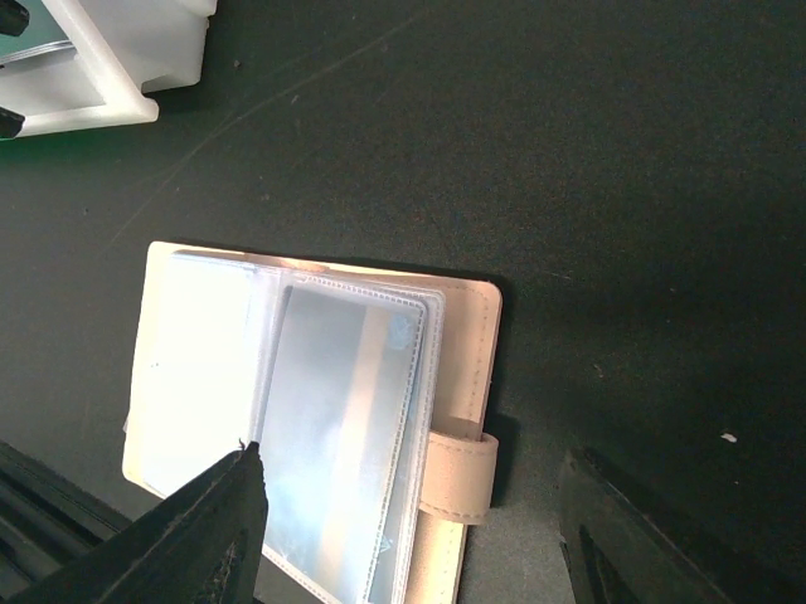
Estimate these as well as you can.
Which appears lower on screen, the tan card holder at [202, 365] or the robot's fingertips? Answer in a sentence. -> The robot's fingertips are lower in the 2D image.
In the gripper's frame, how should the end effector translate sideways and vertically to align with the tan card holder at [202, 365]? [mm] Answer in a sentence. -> It's 79mm to the left and 31mm down in the gripper's frame.
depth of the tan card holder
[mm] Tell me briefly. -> It's roughly 187mm from the lens.
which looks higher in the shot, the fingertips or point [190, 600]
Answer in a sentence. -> The fingertips are higher in the shot.
